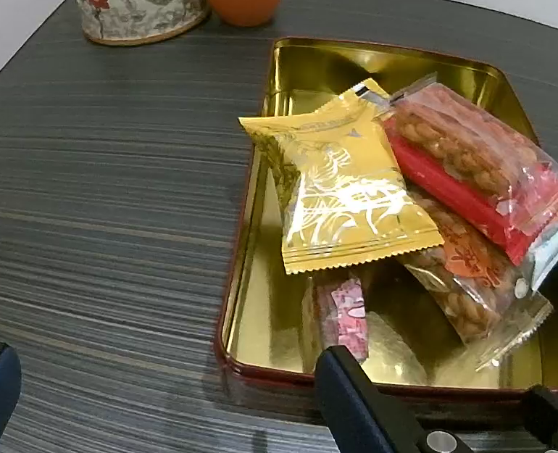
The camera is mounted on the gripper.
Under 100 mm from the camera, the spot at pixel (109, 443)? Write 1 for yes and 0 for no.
0
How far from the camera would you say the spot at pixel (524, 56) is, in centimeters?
about 40.7 cm
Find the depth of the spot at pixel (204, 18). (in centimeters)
about 41.1 cm
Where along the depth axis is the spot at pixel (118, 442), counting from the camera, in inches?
about 7.0 in
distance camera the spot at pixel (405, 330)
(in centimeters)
about 22.1 cm
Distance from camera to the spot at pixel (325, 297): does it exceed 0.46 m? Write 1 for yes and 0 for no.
0
